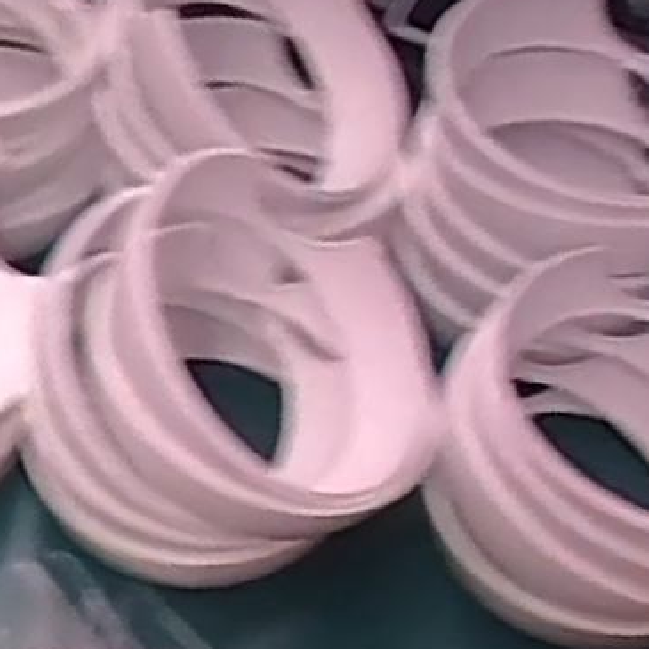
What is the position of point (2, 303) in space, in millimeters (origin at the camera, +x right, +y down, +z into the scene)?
(-118, -8, 459)

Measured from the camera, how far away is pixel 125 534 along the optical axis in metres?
0.391

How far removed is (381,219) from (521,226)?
0.065 meters

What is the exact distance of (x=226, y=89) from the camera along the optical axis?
1.793ft

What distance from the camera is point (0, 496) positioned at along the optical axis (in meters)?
0.424

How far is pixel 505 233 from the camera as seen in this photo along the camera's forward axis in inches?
17.76

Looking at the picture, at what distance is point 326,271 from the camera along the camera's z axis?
45.1cm

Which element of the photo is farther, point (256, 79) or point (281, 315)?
point (256, 79)

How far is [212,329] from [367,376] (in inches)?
2.75

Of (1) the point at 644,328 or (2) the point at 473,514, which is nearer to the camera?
(2) the point at 473,514

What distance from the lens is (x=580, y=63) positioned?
0.529m

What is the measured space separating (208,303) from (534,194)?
0.401 ft

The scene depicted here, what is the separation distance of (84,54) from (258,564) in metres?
0.237

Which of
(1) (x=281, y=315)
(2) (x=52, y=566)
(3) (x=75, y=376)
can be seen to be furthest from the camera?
(1) (x=281, y=315)

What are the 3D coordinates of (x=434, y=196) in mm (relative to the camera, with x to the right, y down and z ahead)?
(40, -46, 466)

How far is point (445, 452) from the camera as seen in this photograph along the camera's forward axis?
15.71 inches

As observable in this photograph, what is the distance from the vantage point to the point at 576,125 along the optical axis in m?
0.542

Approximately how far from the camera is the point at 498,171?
44.2 cm

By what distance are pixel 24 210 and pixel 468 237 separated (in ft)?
0.566

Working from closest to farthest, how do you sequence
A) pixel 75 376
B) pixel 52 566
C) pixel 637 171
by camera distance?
pixel 75 376 < pixel 52 566 < pixel 637 171

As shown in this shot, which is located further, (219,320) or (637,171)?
(637,171)

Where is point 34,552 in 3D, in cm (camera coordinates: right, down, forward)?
(-9.9, 7.7, 41.8)

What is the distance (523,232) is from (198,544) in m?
0.159
